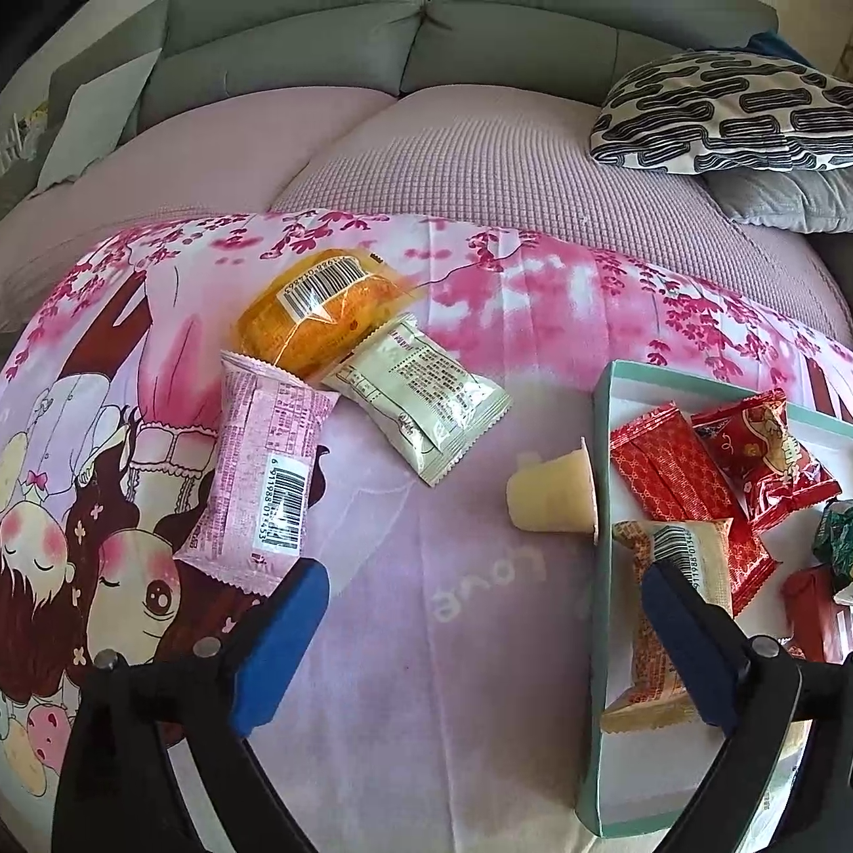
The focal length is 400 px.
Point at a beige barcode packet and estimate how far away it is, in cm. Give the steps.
Pixel: (431, 407)
Endpoints: (381, 429), (451, 356)
Apparent size = √((451 - 381)² + (429 - 356)²) = 101 px
Real size ≈ 5.1 cm
Distance from the camera = focal length × real size / apparent size = 400 × 5.1 / 101 = 20.2 cm
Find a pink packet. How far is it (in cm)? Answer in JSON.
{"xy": [249, 537], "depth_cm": 13.4}
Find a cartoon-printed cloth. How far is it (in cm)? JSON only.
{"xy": [431, 721], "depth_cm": 14.0}
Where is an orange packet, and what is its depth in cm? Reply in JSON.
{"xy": [325, 303], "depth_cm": 17.9}
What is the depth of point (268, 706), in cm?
6.6
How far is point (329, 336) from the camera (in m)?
0.19
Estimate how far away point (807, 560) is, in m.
0.19
